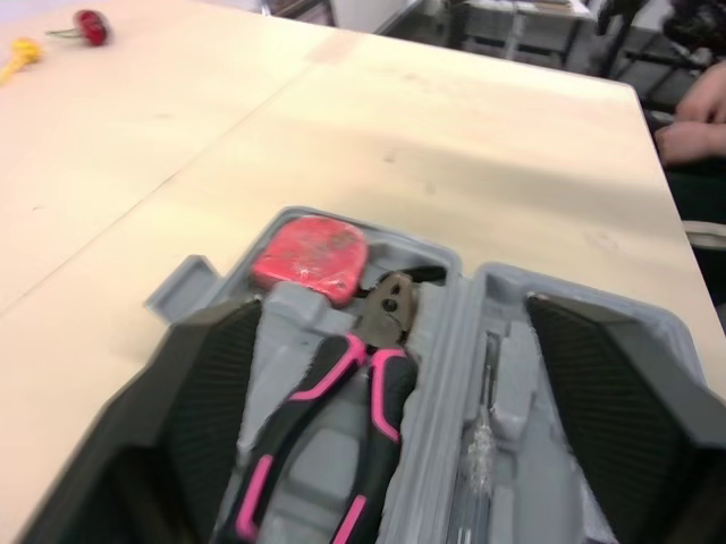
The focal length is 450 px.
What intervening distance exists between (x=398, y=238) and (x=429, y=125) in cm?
24.7

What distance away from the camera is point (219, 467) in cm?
7.5

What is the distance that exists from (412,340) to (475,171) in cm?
24.6

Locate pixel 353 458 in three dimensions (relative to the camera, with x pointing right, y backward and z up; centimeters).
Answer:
(-0.3, -17.7, -7.4)

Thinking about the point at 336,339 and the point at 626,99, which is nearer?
the point at 336,339

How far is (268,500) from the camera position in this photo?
0.538 feet

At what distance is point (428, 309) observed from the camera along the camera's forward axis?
0.229 meters

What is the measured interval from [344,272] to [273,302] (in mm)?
40

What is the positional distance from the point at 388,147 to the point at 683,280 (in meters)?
0.266

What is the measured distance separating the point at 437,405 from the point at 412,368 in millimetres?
20

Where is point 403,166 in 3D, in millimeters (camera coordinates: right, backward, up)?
(39, -405, 97)

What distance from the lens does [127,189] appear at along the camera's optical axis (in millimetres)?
356

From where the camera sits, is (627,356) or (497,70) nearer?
(627,356)

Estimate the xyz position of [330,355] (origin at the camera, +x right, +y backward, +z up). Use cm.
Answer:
(-1.4, -20.4, -3.8)

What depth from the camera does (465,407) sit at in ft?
0.624

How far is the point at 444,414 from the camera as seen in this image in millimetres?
187

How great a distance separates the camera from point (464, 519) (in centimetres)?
16.1

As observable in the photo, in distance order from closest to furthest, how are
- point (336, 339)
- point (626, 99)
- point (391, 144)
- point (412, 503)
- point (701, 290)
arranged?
point (412, 503) → point (336, 339) → point (701, 290) → point (391, 144) → point (626, 99)

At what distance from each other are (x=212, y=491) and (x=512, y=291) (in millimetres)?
205

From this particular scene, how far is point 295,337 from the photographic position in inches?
8.64

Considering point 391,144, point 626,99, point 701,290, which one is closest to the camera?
point 701,290

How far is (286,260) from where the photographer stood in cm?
24.4

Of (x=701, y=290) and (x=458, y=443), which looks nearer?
(x=458, y=443)
